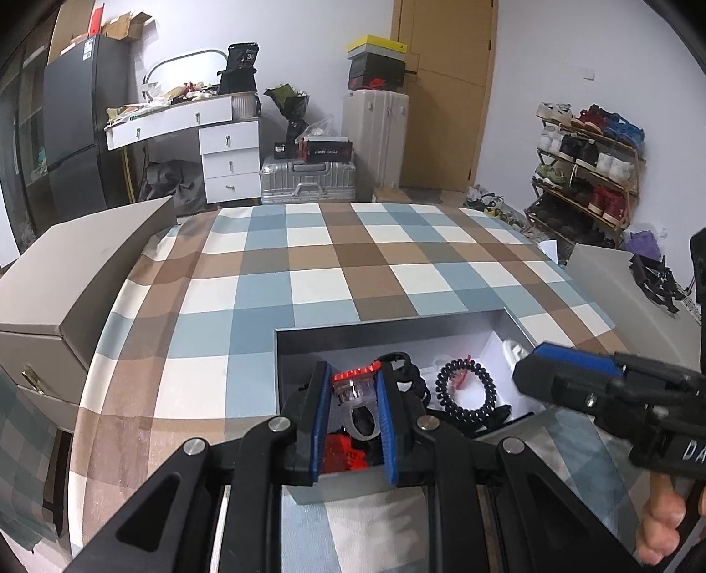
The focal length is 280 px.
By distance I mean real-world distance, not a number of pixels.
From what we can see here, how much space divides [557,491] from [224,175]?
1.73 meters

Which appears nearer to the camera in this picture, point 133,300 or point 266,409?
point 266,409

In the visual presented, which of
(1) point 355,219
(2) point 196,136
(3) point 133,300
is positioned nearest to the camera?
(3) point 133,300

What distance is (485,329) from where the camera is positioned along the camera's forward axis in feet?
0.72

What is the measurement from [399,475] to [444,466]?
13 millimetres

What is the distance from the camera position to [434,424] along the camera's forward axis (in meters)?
0.07

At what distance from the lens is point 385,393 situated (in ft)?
0.31

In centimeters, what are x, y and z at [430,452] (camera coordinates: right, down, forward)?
(2.2, 4.7, 6.8)

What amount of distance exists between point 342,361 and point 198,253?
284 millimetres

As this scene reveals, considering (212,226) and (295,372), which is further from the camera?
(212,226)

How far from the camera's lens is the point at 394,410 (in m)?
0.08

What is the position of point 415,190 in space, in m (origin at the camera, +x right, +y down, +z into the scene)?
(0.512, -0.798, 2.175)

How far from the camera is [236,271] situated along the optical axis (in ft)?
1.09

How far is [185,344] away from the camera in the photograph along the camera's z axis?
23.1 centimetres

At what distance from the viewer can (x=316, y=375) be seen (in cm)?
10.5

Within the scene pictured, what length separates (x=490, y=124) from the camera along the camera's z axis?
1889 mm

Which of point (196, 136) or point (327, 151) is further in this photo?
point (196, 136)

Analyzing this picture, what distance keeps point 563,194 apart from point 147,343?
1787mm

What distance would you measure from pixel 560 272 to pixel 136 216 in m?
0.77

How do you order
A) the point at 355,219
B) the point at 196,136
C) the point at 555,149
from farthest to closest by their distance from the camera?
1. the point at 196,136
2. the point at 555,149
3. the point at 355,219

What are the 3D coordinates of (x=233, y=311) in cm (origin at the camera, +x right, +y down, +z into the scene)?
(-12.6, 2.5, 27.5)

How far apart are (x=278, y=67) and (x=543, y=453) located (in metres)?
2.12

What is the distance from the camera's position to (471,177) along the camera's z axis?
2246 mm
